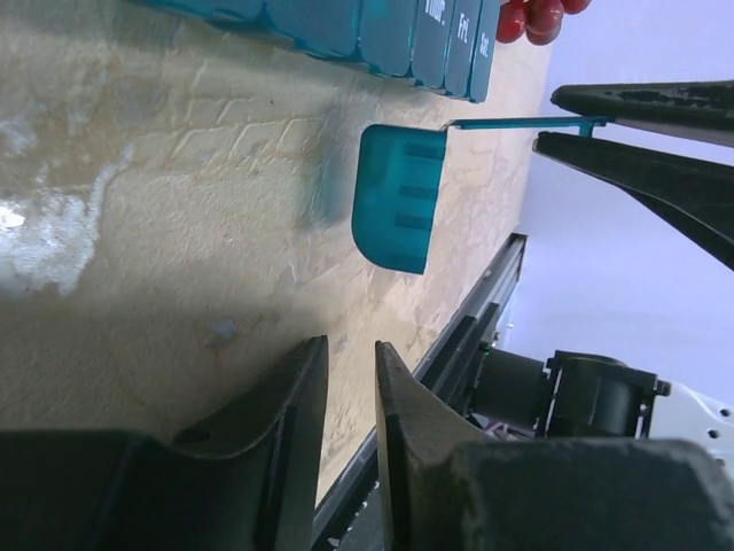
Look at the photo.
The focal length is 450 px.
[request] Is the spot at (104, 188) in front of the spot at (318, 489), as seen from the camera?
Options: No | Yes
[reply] Yes
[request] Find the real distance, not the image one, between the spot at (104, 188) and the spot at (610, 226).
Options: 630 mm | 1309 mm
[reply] 630 mm
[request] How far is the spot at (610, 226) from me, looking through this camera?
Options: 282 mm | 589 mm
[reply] 589 mm
